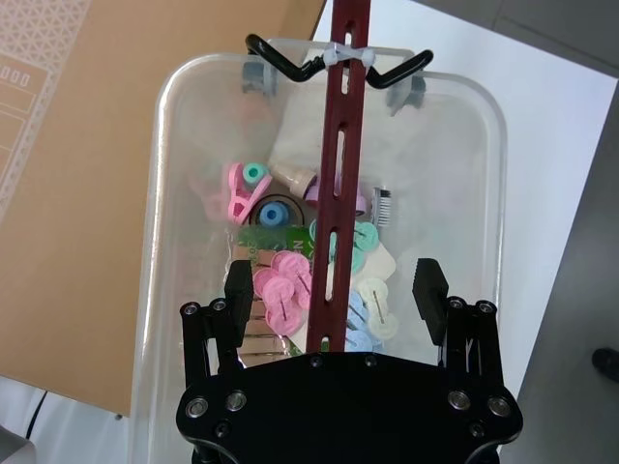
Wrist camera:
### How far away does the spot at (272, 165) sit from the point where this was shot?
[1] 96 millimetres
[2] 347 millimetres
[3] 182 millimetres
2

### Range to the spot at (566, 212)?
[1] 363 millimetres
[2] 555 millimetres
1

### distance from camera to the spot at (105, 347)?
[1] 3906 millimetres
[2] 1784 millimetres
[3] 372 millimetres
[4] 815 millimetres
3

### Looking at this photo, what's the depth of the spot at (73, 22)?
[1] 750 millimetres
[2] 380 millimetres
2

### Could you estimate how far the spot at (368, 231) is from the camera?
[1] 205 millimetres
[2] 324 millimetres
2

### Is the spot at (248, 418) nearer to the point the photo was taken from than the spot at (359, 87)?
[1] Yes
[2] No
1

